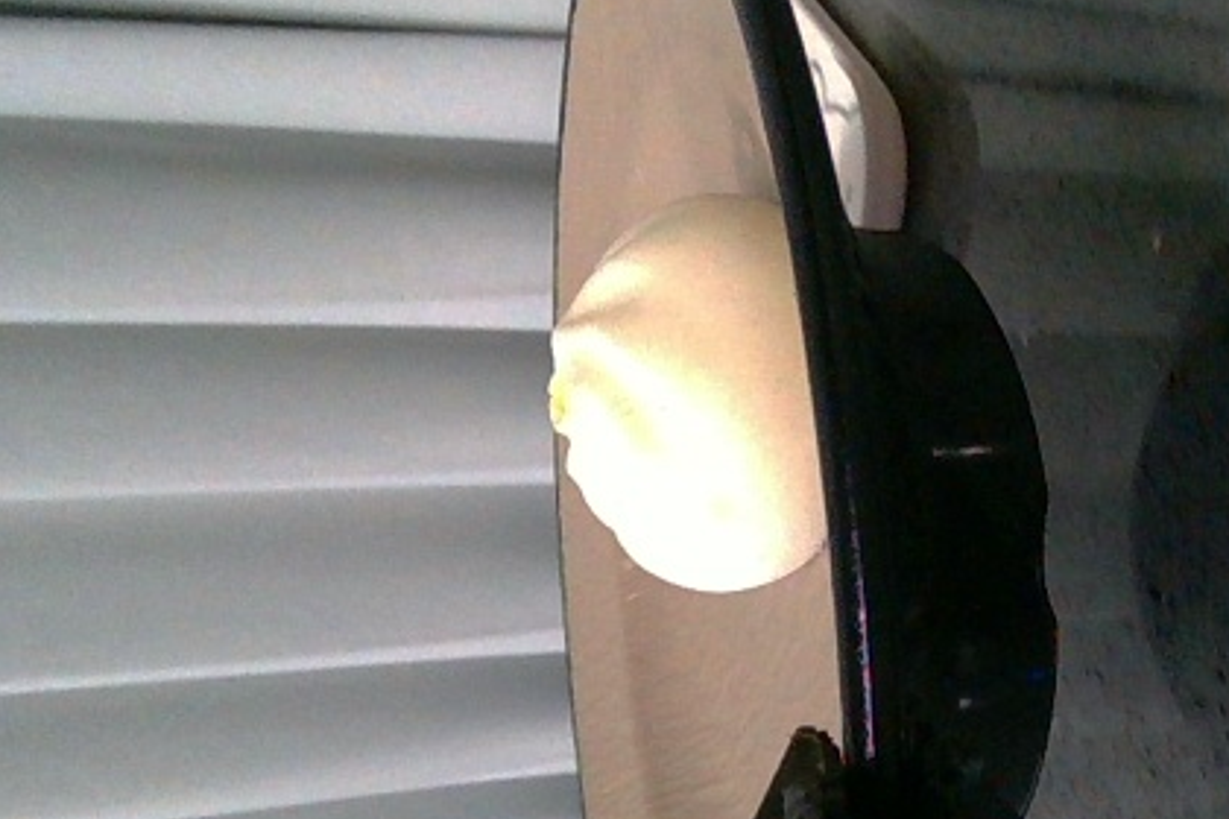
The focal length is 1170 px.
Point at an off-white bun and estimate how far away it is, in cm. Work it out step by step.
Position in the image: (677, 343)
Endpoints: (654, 218), (707, 589)
Size in the image = sqrt((707 - 654)^2 + (589 - 218)^2) = 375 px
Real size: about 5.2 cm
Depth = focal length * real size / size in the image = 1170 * 5.2 / 375 = 16.2 cm
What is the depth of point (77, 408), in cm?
61.6
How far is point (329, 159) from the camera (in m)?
0.59
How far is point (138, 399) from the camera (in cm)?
62.5
